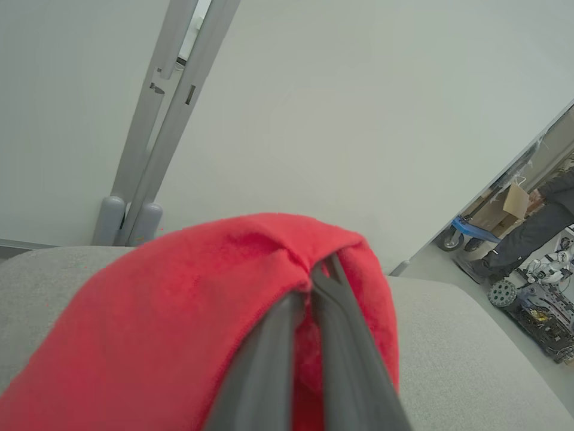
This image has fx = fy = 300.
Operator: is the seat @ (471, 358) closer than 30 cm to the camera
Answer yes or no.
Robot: No
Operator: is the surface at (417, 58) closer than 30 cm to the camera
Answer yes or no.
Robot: No
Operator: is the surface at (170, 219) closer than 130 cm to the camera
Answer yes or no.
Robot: Yes
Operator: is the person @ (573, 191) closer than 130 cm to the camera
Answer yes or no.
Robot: No
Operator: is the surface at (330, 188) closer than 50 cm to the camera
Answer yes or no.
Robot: No
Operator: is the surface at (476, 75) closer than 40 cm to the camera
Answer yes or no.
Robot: No
